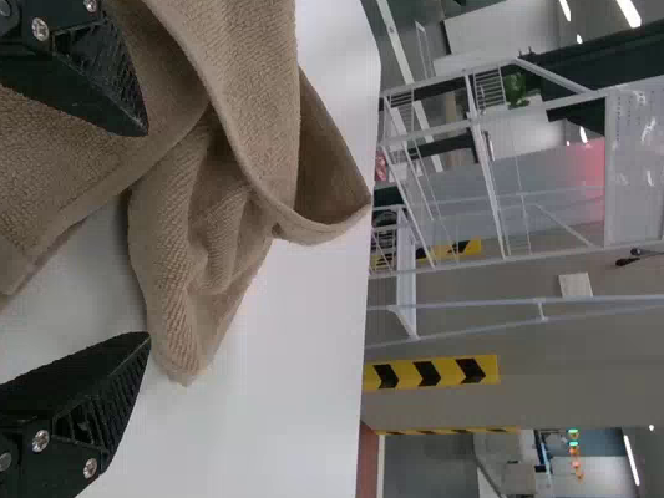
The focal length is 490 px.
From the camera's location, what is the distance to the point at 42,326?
20.2cm

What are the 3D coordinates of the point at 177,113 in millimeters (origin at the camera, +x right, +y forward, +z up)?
(-72, 225, 63)

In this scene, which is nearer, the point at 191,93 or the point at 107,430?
the point at 107,430

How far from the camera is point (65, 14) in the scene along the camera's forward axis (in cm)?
12.0

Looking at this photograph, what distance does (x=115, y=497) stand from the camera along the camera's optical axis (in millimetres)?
222

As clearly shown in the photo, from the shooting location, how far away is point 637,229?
1658mm

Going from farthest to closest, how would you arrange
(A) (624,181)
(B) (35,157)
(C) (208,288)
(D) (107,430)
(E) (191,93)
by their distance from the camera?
1. (A) (624,181)
2. (C) (208,288)
3. (E) (191,93)
4. (B) (35,157)
5. (D) (107,430)

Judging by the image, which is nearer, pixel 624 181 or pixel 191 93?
pixel 191 93

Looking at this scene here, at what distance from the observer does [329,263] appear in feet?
1.657

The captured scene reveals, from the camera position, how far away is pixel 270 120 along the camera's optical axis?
236 mm

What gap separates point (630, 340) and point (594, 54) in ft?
3.646

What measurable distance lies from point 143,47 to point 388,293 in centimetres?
220.4

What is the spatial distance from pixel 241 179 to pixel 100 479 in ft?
0.494

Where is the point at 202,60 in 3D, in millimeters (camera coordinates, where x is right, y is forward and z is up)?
(-53, 198, 78)

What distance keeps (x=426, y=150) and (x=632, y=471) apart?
33.043 feet

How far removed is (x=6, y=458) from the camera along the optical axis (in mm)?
100

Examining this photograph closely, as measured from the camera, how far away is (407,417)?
2610 millimetres

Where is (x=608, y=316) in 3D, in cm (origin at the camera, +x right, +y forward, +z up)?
(112.7, 199.8, -27.6)

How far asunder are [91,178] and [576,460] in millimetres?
11659

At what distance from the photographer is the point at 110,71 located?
14.1 centimetres

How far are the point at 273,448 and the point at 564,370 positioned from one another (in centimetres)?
193.0

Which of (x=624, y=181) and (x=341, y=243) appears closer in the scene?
(x=341, y=243)

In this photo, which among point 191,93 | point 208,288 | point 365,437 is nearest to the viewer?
point 191,93
